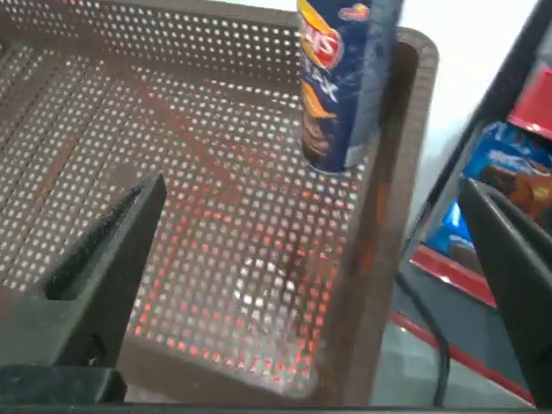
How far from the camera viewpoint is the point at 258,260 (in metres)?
0.343

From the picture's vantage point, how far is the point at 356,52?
24.0 centimetres

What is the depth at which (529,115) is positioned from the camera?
0.254 metres

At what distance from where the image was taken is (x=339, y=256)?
0.335m

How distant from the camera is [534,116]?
253mm

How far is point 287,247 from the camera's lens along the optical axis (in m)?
0.347

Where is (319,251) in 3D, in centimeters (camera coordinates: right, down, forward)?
(3.9, 4.0, 34.0)

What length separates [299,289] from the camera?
331mm

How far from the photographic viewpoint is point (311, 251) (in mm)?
342
